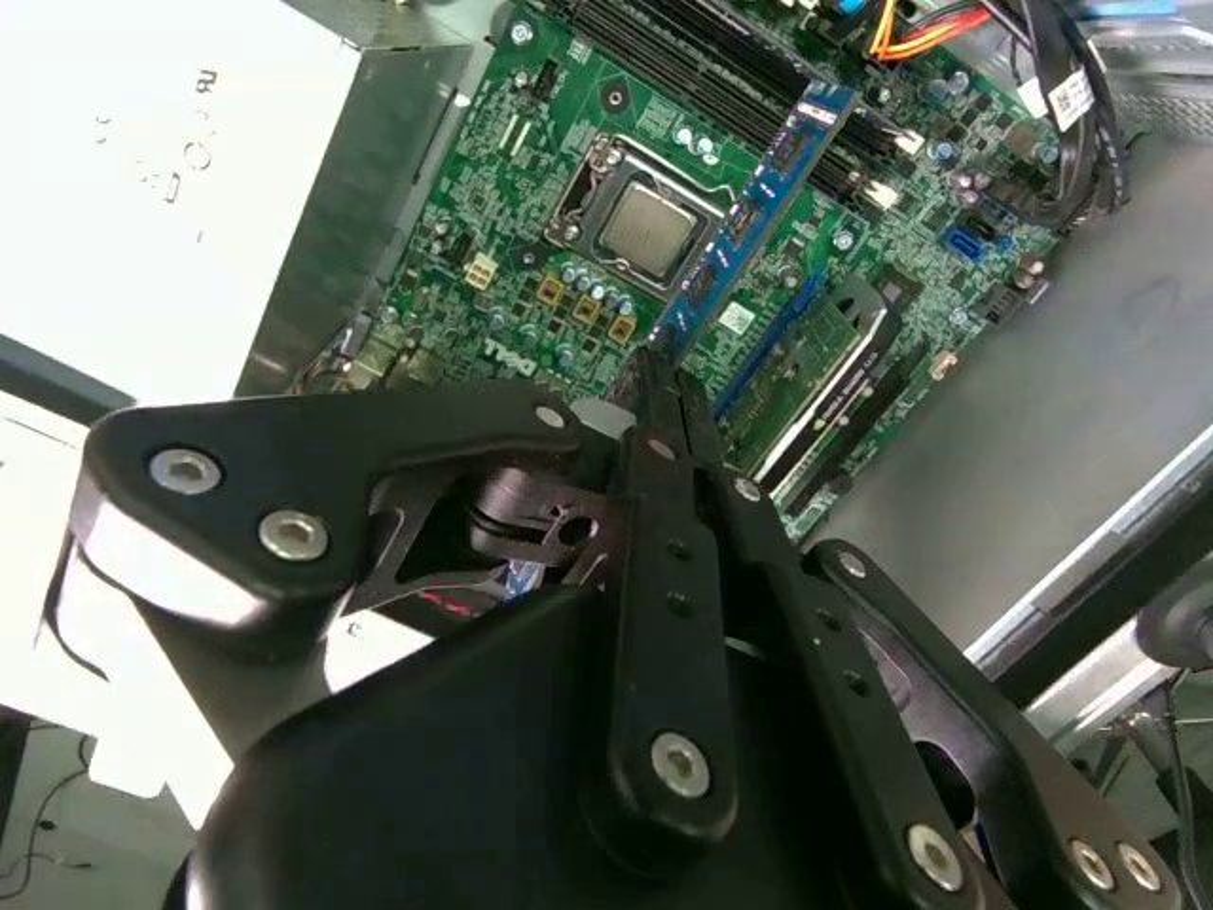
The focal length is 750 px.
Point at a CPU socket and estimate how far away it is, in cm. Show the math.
Position in the image: (649, 222)
Opposite edges: (608, 268), (667, 162)
Apparent size = sqrt((667 - 608)^2 + (268 - 162)^2) = 121 px
Real size: about 5.0 cm
Depth = focal length * real size / apparent size = 750 * 5.0 / 121 = 31.0 cm
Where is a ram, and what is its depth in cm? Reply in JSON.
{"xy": [760, 192], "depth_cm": 18.1}
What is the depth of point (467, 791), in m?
0.062
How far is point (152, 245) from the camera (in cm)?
18.8
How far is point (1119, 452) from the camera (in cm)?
25.2
